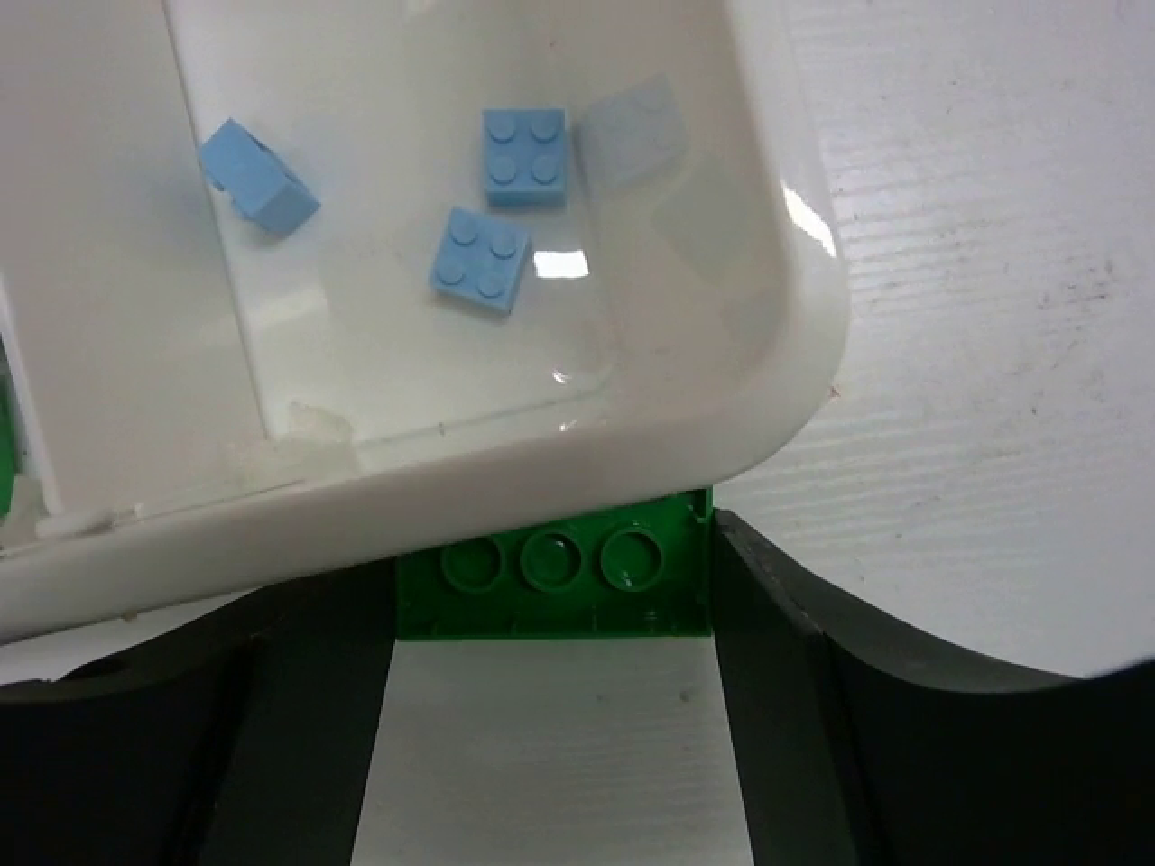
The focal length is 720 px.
- Pretend the robot grabs the light blue brick located at (482, 251) and brings it to the light blue lego located at (271, 197). Does the gripper carry it left or right in the frame?
= left
- As seen in the frame, should the green lego located at (619, 572) be carried up or down to reach the light blue brick located at (482, 251)?
= up
- If the robot picked up the green lego located at (619, 572) and carried it over to the light blue lego located at (271, 197), would it move up or down in the image?
= up
- In the photo, does the light blue lego located at (271, 197) lie right or left of the green lego located at (619, 572)?
= left
- I need to know whether the light blue brick located at (482, 251) is too wide for fingers that open to 0.03 m. Is it? True or false?
= False.
